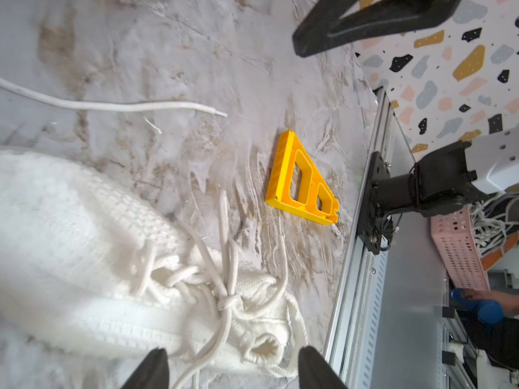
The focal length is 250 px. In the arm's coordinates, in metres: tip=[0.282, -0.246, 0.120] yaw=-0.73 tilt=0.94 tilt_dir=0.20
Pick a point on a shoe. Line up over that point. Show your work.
Shoe: pixel (114, 283)
Spot straight below the gripper: (164, 334)
Error right in the picture ≈ -0.028 m
Error up in the picture ≈ 0.027 m
Picture right, in the arm's axes = (cos(yaw), sin(yaw)) = (cos(-0.73), sin(-0.73)) = (0.745, -0.667)
Picture up, in the arm's axes = (-sin(yaw), cos(yaw)) = (0.667, 0.745)
Move = error right × picture right + error up × picture up = -0.028 × (0.745, -0.667) + 0.027 × (0.667, 0.745) = (-0.003, 0.039) m
New position = tip + move = (0.282, -0.246) + (-0.003, 0.039) = (0.279, -0.207) m
Distance to move = √((-0.003)² + 0.039²) = 0.039 m
Lined up to begin with (within 0.02 m)? 0.039 ≥ 0.02, so no
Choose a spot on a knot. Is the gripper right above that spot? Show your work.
Knot: pixel (231, 301)
Spot straight below the gripper: (164, 334)
Error right in the picture ≈ 0.028 m
Error up in the picture ≈ 0.017 m
Picture right, in the arm's axes = (cos(yaw), sin(yaw)) = (cos(-0.73), sin(-0.73)) = (0.745, -0.667)
Picture up, in the arm's axes = (-sin(yaw), cos(yaw)) = (0.667, 0.745)
Move = error right × picture right + error up × picture up = 0.028 × (0.745, -0.667) + 0.017 × (0.667, 0.745) = (0.032, -0.006) m
New position = tip + move = (0.282, -0.246) + (0.032, -0.006) = (0.314, -0.252) m
Distance to move = √(0.032² + (-0.006)²) = 0.033 m
Lined up (within 0.02 m)? 0.033 ≥ 0.02, so no
